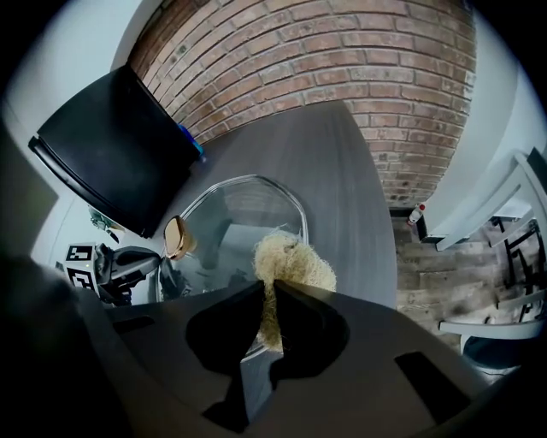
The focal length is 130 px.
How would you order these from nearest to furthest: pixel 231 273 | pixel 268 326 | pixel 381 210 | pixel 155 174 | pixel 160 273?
1. pixel 268 326
2. pixel 381 210
3. pixel 231 273
4. pixel 160 273
5. pixel 155 174

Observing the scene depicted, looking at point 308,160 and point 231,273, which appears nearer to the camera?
point 231,273

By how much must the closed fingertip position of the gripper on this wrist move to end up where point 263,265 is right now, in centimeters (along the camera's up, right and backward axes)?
(0.8, -0.1, -0.5)

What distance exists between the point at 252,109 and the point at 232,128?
14.9cm

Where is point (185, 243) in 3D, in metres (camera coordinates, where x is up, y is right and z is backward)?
(-0.031, -0.097, -0.126)

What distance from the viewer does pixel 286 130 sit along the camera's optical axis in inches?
12.43

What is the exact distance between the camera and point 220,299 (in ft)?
0.209

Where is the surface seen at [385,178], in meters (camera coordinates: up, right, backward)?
(0.198, 0.597, -0.531)

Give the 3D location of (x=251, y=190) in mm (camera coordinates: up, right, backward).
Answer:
(47, -37, -229)

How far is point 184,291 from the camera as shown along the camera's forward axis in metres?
0.169

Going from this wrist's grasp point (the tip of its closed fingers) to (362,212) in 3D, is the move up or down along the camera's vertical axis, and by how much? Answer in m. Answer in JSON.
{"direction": "up", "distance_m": 0.057}

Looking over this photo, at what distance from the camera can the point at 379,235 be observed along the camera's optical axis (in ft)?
0.376

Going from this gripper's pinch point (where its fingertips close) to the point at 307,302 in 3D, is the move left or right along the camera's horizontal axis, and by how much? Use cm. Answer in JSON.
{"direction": "right", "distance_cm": 2.8}

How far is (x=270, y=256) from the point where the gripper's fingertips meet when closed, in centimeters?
1.9

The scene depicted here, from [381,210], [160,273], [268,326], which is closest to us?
[268,326]

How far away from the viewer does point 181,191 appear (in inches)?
15.13

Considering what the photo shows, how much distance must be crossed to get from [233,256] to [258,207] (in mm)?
82

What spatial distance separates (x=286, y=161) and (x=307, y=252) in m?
0.188

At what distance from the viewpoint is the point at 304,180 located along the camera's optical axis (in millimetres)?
194

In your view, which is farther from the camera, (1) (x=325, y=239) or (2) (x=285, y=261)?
(1) (x=325, y=239)

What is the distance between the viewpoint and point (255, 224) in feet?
0.609

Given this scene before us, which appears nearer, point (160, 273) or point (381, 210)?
point (381, 210)

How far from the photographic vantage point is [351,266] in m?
0.112

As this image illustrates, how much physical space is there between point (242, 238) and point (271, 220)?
50 millimetres

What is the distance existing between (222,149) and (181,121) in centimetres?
43.0

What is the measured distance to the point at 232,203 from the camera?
23.3 cm

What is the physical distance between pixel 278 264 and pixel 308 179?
141 mm
